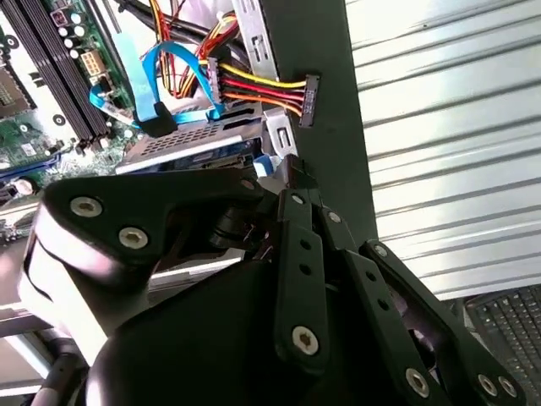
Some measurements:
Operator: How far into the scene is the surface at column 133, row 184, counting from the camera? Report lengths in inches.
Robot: 3.4 inches
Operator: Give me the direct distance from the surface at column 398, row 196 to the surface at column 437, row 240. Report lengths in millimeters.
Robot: 92 millimeters
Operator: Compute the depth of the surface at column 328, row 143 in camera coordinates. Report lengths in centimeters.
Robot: 17.9 centimeters
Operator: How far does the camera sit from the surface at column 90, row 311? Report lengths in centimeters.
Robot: 6.6 centimeters
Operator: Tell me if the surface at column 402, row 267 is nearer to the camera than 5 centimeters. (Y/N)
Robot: N
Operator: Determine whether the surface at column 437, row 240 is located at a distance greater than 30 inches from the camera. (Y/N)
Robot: N
